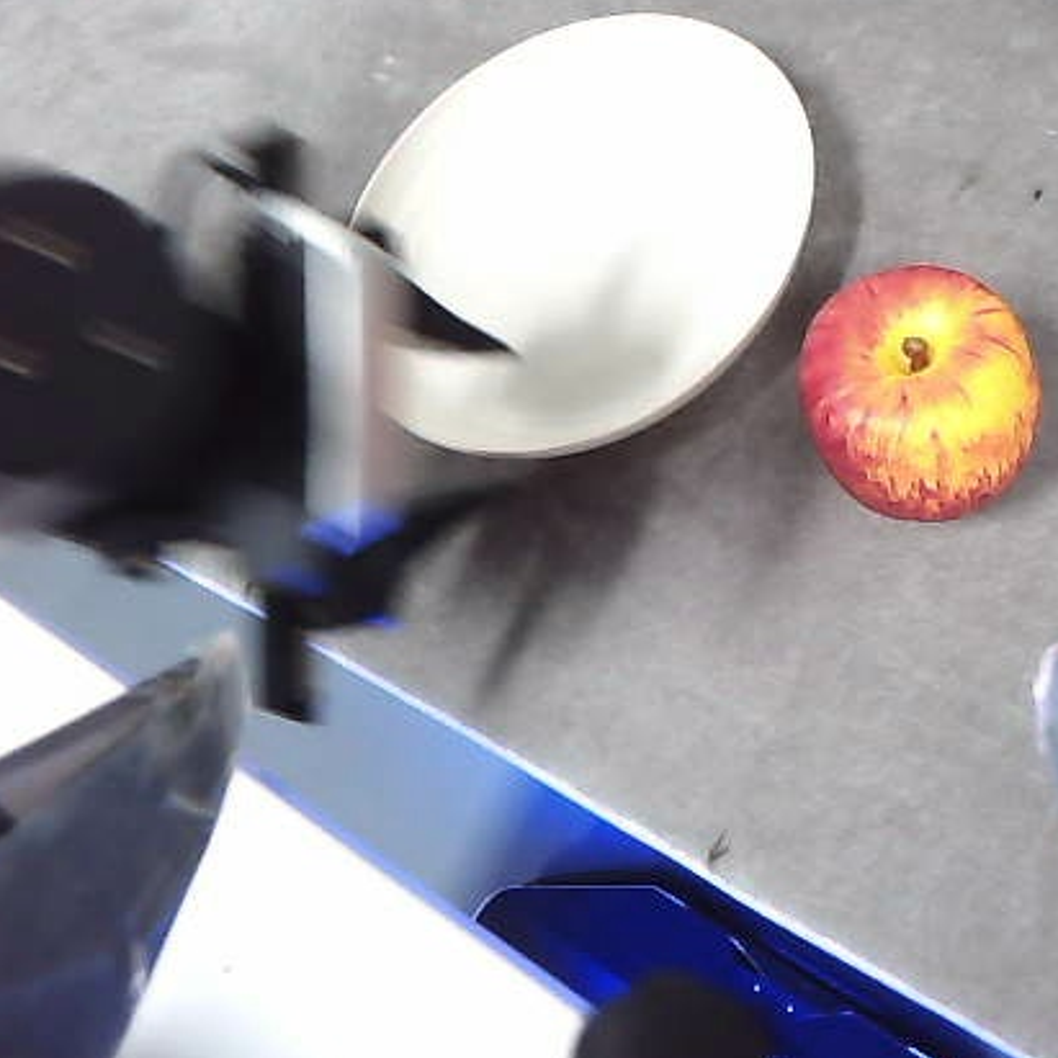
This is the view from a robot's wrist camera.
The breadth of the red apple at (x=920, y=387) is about 6.4 cm.
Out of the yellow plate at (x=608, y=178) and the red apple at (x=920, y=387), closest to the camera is the red apple.
